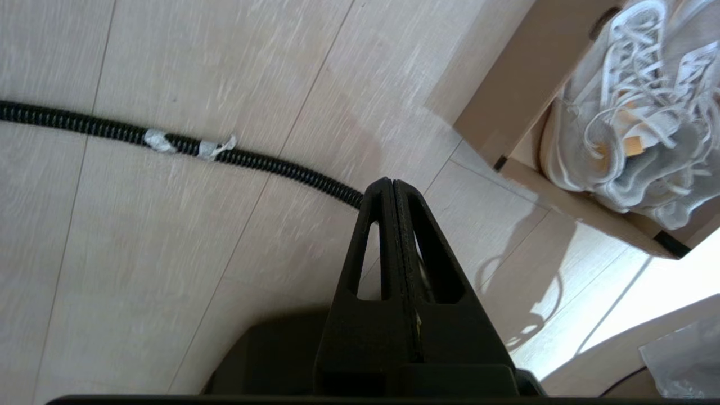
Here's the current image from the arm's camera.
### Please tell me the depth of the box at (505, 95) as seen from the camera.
approx. 38.8 centimetres

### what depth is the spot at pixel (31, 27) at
approx. 37.2 centimetres

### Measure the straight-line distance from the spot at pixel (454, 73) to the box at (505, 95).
approx. 7.4 centimetres

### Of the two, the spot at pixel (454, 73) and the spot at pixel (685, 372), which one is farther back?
the spot at pixel (685, 372)

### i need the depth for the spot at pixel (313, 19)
approx. 39.3 centimetres

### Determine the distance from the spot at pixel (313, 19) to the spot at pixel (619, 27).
approx. 31.1 centimetres

